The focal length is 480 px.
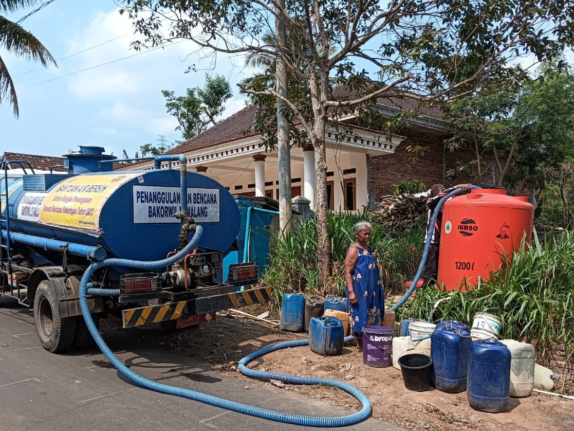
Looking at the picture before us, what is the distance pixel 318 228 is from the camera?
7857 millimetres

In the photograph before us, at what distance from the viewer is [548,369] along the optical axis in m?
4.75

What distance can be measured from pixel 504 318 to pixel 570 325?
65cm

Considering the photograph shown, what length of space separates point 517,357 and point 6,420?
463 cm

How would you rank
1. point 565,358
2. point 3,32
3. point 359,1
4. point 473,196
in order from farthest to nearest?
point 3,32
point 359,1
point 473,196
point 565,358

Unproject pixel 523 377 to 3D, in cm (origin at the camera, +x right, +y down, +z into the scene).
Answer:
(227, 155, 458)

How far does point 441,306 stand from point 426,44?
3.86 meters

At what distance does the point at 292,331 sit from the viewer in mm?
7086

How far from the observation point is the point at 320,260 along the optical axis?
7.75 meters

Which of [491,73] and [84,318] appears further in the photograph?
[491,73]

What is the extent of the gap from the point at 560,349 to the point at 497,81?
4.74 meters

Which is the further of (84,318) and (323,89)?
(323,89)

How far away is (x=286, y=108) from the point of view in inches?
352

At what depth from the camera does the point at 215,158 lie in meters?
16.1

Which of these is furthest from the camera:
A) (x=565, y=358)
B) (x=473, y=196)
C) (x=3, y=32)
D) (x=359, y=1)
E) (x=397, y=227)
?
(x=3, y=32)

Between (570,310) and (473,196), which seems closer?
(570,310)

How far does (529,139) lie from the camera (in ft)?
49.8

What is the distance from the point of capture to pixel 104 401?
445 cm

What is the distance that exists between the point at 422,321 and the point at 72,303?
4.13m

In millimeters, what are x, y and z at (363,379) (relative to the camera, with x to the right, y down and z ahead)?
(812, 1738, 5085)

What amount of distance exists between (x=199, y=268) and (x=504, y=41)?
5.82 m

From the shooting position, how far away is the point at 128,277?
16.8 ft

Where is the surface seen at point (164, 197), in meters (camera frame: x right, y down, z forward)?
(-1.49, -0.22, 5.84)
